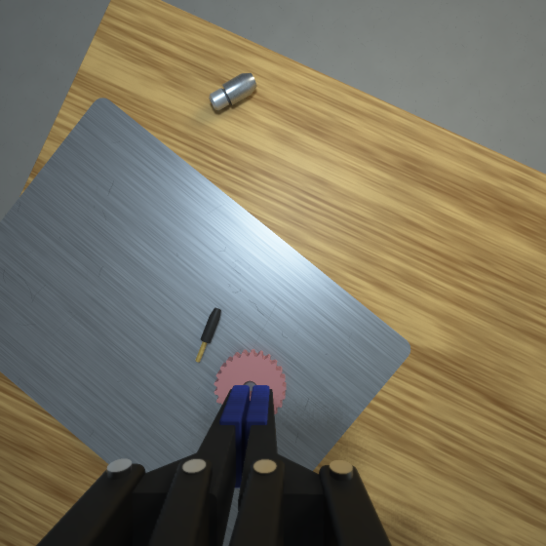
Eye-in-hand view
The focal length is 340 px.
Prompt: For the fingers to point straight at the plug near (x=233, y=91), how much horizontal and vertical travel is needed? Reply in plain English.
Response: 1.0 inches left and 7.4 inches up to line up with the plug near (x=233, y=91).

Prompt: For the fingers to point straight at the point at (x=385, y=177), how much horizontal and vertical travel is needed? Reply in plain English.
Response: 3.8 inches right and 4.9 inches up to line up with the point at (x=385, y=177).

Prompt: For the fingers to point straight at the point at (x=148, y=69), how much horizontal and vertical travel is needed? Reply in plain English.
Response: 3.9 inches left and 8.5 inches up to line up with the point at (x=148, y=69).

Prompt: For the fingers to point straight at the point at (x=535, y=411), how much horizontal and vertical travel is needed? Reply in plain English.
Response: 8.5 inches right and 2.5 inches down to line up with the point at (x=535, y=411).

